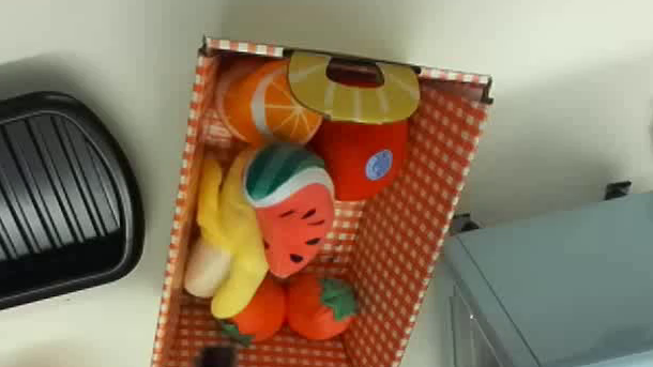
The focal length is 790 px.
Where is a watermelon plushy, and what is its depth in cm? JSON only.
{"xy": [287, 183], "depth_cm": 43.9}
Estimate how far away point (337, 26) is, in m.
0.54
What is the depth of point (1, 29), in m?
0.51
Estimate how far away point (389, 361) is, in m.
0.58
